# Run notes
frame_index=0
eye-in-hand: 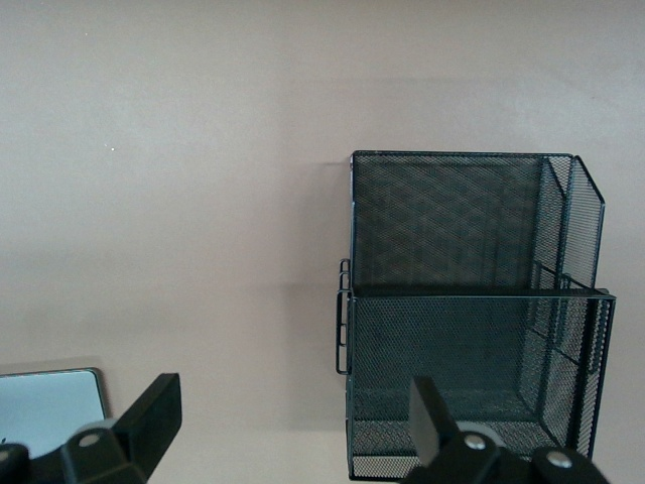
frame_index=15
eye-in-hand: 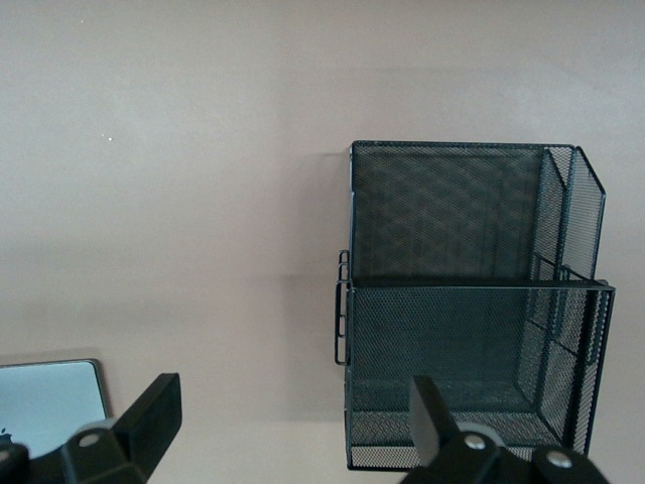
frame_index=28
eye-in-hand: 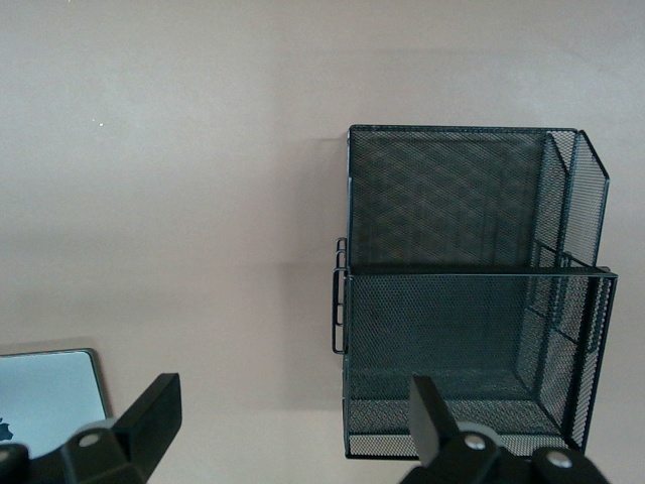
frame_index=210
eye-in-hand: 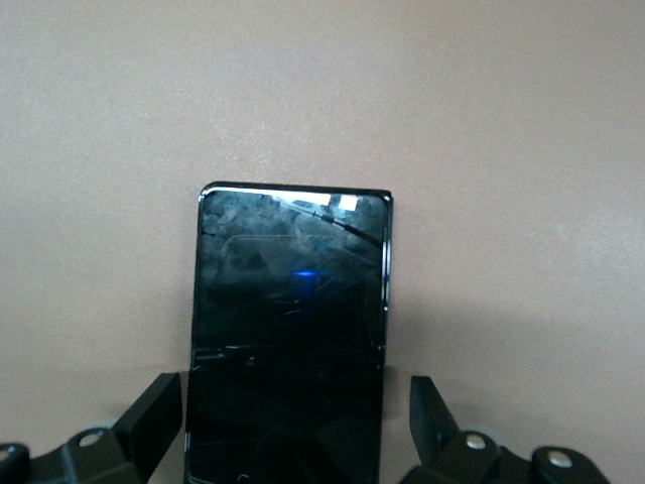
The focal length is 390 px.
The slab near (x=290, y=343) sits 14.4 cm from the camera.
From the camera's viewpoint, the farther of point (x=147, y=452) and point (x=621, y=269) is point (x=621, y=269).
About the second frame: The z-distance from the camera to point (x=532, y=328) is 49.9 cm.
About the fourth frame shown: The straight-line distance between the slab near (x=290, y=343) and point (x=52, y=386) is 9.6 cm.
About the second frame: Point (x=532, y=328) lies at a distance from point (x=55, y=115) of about 65.6 cm.
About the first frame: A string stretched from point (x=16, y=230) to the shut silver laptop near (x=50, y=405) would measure 24.8 cm.
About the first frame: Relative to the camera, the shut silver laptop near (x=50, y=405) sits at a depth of 54.3 cm.
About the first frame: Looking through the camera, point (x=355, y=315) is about 37.2 cm away.
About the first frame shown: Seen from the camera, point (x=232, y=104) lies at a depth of 47.4 cm.
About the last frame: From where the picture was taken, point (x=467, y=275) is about 15.6 cm away.
